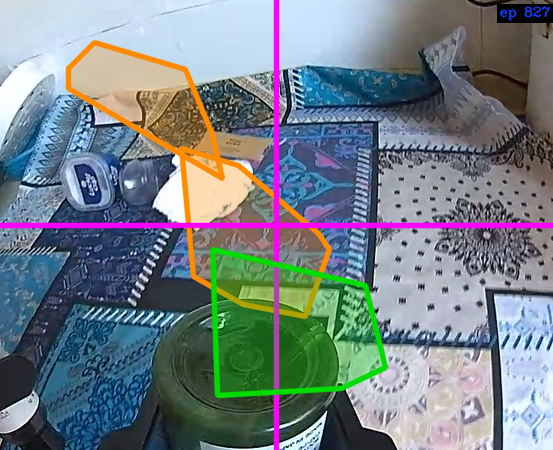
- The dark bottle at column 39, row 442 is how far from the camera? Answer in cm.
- about 14.5cm
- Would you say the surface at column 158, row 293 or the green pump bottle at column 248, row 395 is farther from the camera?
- the surface at column 158, row 293
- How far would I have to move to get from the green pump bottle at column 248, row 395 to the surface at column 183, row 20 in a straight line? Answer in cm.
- about 59.9cm
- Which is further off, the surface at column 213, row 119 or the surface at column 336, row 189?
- the surface at column 213, row 119
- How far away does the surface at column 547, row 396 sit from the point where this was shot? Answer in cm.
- about 24.0cm
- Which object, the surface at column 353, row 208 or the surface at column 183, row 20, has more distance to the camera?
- the surface at column 183, row 20
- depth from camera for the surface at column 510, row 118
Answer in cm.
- about 39.6cm
